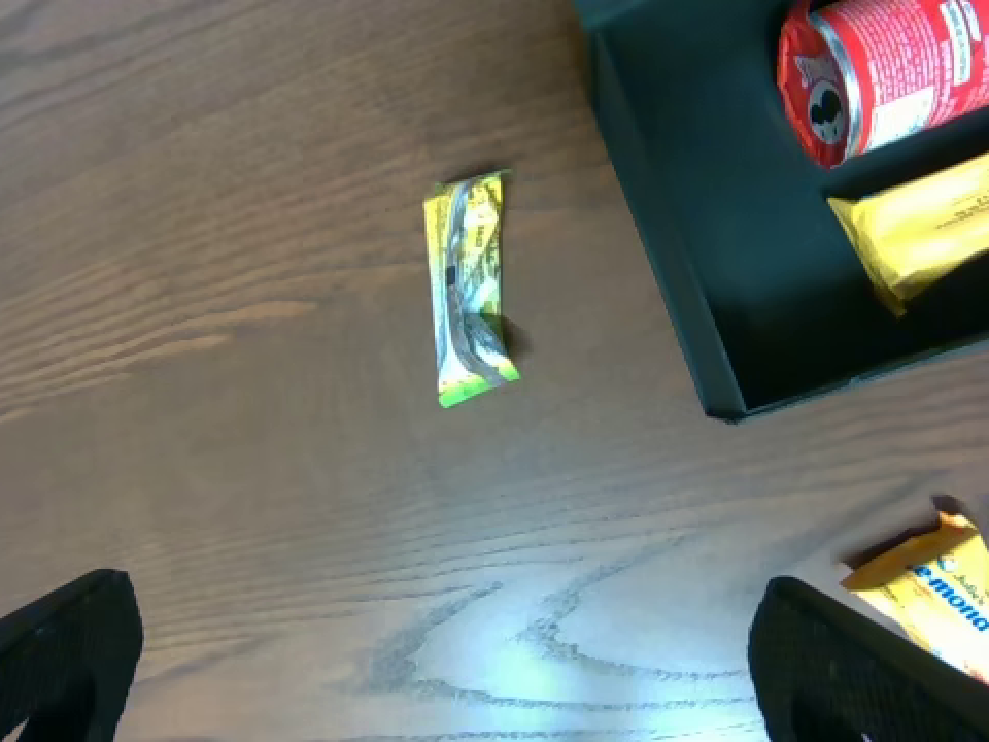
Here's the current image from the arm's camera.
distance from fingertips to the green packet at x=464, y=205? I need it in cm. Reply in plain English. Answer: Straight-line range from the fingertips to the green packet at x=464, y=205: 28.0cm.
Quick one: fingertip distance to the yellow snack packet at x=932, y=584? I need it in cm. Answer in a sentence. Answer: The distance from the fingertips to the yellow snack packet at x=932, y=584 is 30.5cm.
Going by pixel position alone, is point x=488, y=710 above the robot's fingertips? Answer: No.
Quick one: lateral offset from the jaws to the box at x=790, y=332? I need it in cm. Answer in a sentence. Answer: Compared with the fingertips, the box at x=790, y=332 sits off to the side by 17.6cm to the right.
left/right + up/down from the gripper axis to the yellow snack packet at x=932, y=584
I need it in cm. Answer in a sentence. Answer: In the end effector's frame, pointing the fingers straight at the yellow snack packet at x=932, y=584 calls for a shift of 22.1cm to the right and 14.4cm down.
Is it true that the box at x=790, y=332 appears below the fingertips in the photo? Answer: No.
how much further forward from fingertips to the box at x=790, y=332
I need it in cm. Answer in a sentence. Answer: Projected onto the approach axis, the distance from the fingertips to the box at x=790, y=332 comes to 23.9cm.
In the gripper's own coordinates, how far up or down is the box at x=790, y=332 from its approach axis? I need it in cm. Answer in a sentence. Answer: The TCP, moving up or down in the gripper's frame to center on the box at x=790, y=332, needs to go 5.8cm down.
